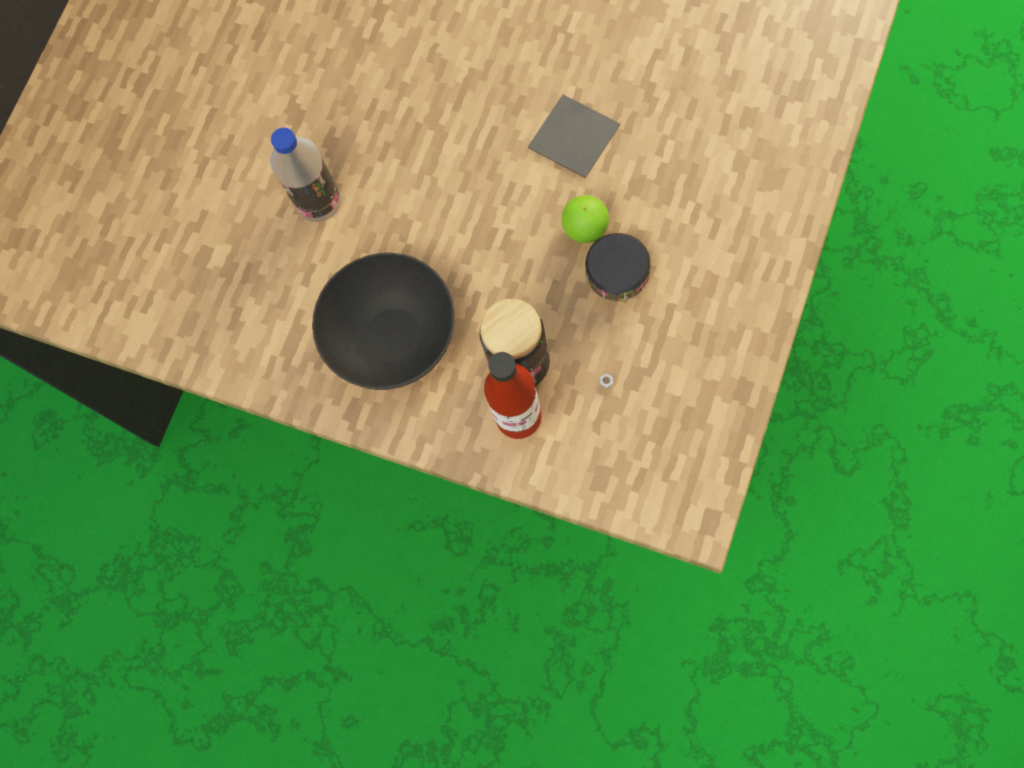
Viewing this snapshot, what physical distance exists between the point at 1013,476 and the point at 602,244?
1.242m

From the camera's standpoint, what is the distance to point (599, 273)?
59.42 inches

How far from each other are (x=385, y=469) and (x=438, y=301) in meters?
0.966

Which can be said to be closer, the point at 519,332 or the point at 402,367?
the point at 519,332

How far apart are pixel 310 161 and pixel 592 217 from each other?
14.46 inches

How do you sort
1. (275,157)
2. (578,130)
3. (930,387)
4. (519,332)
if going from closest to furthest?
(519,332), (275,157), (578,130), (930,387)

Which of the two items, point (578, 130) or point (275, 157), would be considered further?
point (578, 130)

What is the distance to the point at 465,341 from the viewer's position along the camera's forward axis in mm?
1536

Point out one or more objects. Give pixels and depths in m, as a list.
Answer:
- jar [516, 336]: 1.377 m
- bottle [304, 176]: 1.479 m

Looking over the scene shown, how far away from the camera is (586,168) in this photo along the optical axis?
5.201ft

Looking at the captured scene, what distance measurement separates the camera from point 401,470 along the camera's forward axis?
7.961ft

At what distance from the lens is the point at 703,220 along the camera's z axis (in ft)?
5.100

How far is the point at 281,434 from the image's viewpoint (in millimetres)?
2470

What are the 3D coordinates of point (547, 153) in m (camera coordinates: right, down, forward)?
(0.049, -0.316, 1.597)

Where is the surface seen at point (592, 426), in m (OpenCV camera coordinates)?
(0.103, 0.054, 1.490)

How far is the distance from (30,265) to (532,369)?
73.6cm

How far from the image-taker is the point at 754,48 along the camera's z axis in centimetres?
161.8

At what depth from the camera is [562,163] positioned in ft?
5.218
